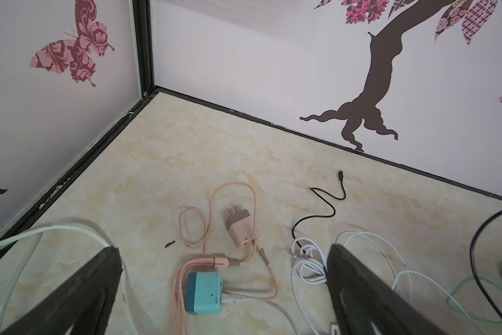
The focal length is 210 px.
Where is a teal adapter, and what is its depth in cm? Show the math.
Location: (203, 288)
Opposite edges: (186, 293), (221, 293)
Span in the image = 221 − 186 = 35 px
Actual span ≈ 4.7 cm
Distance = focal length × actual span / span in the image = 210 × 4.7 / 35 = 28.2 cm
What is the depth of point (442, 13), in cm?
41.2
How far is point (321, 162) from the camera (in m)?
0.528
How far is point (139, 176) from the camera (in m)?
0.419
